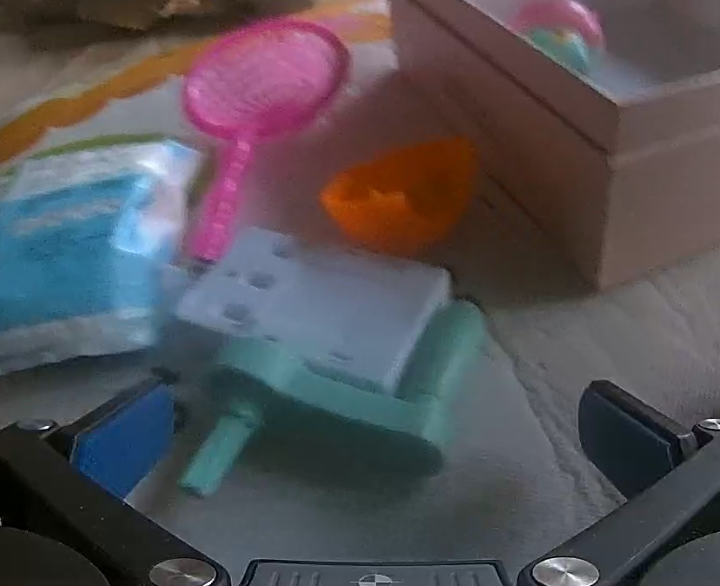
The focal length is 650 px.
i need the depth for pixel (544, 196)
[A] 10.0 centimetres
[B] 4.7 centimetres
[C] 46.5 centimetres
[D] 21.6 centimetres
D

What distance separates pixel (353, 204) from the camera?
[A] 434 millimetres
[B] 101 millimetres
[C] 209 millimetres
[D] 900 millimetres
C

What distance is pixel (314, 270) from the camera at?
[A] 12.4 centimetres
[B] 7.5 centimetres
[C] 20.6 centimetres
C

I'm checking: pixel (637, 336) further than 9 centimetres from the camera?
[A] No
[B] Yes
B

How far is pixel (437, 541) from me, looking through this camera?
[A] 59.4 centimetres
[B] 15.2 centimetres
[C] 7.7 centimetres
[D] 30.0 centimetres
B

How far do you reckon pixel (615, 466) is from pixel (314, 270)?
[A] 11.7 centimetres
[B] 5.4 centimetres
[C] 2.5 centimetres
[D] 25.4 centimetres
A

